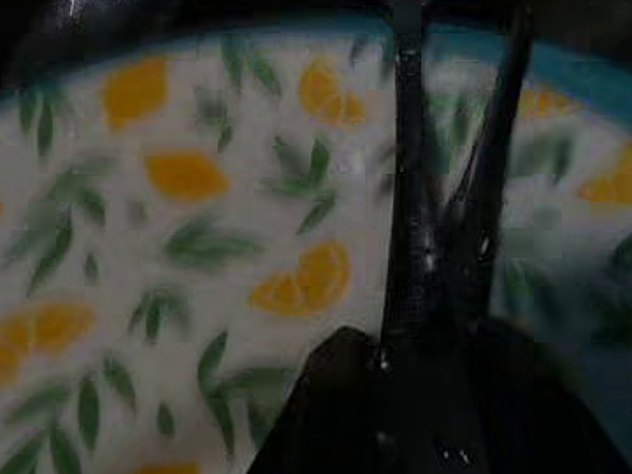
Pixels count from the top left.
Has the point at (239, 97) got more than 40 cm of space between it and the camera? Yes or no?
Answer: no
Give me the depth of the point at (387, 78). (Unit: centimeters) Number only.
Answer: 15.7
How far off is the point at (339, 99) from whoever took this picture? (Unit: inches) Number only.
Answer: 6.1
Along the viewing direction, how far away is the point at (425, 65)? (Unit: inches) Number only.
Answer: 6.1
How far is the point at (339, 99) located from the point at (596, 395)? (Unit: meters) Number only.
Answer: 0.082
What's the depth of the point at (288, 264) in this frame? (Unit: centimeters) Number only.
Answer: 13.4
